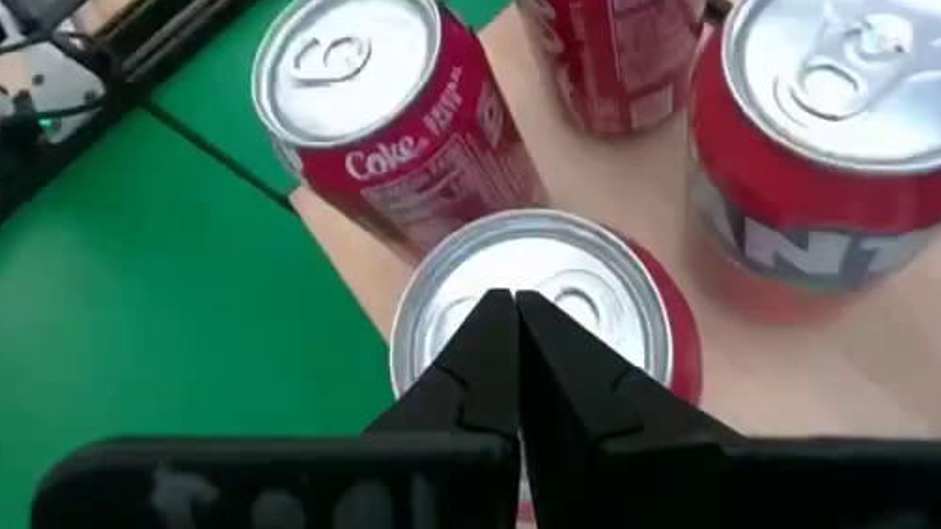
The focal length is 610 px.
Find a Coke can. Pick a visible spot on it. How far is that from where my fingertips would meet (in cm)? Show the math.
Where the fingertips would meet: at (511, 315), depth ≈ 10.9 cm
Coke can: at (381, 107), depth ≈ 15.2 cm
Ahead = object depth − fingertip depth = 15.2 − 10.9 = 4.3 cm
Right of the fingertips ≈ -2.8 cm
Down from the fingertips ≈ -4.5 cm
Straight-line distance = √(ahead² + right² + down²) = √(4.3² + (-2.8)² + (-4.5)²) = 6.8 cm
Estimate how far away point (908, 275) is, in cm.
21.3
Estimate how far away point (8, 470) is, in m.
0.349
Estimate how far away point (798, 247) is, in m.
0.135
